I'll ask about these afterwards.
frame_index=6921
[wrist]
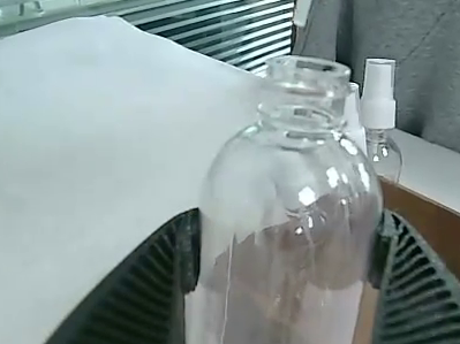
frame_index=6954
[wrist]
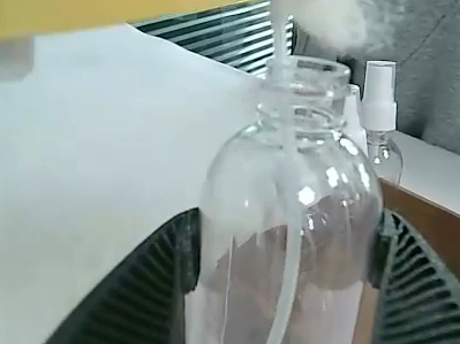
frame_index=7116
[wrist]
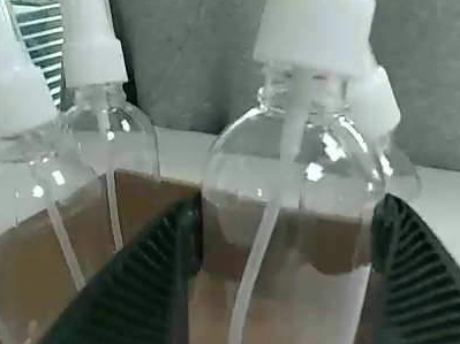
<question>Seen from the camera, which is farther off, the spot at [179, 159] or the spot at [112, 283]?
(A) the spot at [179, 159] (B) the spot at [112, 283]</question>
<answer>A</answer>
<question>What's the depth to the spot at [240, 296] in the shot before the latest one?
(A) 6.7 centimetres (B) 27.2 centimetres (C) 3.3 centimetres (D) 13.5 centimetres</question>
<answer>D</answer>
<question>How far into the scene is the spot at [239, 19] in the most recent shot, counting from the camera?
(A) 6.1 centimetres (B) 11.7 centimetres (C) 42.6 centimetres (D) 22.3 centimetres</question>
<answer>C</answer>
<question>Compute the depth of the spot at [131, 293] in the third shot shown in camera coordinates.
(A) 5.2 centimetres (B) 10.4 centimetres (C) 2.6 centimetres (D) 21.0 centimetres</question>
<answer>B</answer>
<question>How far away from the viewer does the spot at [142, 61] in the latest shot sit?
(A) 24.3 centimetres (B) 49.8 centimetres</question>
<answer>B</answer>
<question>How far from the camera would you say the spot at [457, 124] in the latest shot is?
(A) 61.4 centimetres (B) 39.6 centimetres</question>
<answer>B</answer>
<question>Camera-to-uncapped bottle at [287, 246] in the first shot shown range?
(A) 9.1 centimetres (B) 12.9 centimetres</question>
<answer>B</answer>
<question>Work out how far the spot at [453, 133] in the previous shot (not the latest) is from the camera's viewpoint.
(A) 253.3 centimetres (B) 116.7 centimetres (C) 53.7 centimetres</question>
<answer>C</answer>
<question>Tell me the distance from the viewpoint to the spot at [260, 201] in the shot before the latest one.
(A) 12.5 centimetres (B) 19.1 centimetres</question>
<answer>A</answer>
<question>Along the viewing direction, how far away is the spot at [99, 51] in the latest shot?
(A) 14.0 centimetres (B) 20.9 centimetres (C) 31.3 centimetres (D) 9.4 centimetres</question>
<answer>B</answer>
